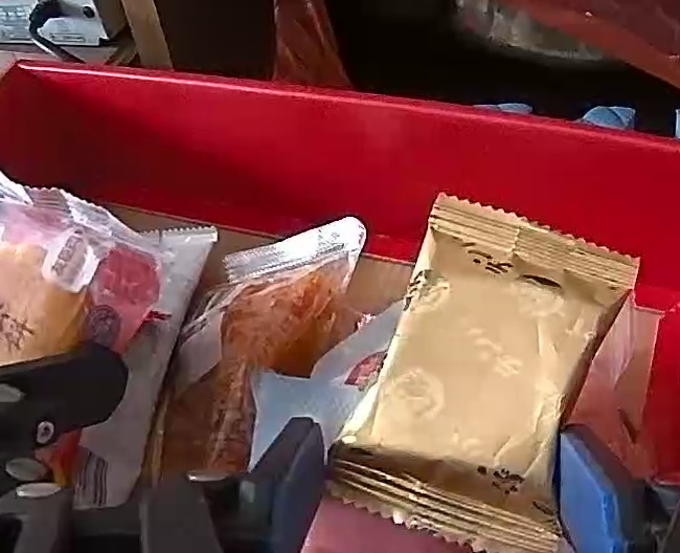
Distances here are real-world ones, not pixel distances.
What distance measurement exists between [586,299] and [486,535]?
0.167ft

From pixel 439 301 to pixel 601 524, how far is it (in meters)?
0.064

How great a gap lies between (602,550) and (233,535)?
0.049 meters

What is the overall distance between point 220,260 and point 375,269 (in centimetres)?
5.8

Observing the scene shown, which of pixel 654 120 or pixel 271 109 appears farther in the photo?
pixel 654 120

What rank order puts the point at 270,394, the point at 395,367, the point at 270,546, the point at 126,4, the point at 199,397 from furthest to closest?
the point at 126,4 > the point at 199,397 > the point at 270,394 > the point at 395,367 > the point at 270,546

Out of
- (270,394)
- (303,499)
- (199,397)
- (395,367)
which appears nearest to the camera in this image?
(303,499)

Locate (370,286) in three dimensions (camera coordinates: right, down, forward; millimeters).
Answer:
(11, 3, 269)

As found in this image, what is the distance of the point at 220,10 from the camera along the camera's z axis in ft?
1.156

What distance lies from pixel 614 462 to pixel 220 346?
0.147 metres

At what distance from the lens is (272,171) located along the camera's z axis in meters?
0.272

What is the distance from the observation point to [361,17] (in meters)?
0.350

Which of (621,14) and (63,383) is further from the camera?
(621,14)

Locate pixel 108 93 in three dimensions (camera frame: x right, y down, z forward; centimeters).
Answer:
(-8.8, -6.8, 27.9)

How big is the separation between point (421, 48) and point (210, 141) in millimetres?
149

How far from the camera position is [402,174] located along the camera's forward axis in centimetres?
24.8

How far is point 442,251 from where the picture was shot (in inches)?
6.23

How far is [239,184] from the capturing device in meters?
0.285

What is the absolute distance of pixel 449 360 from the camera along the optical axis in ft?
0.480

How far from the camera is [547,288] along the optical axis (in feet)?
0.495

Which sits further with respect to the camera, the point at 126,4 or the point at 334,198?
the point at 126,4

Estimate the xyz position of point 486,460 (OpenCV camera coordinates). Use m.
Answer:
(0.026, 0.033, 0.136)

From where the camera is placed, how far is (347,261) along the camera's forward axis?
0.777ft
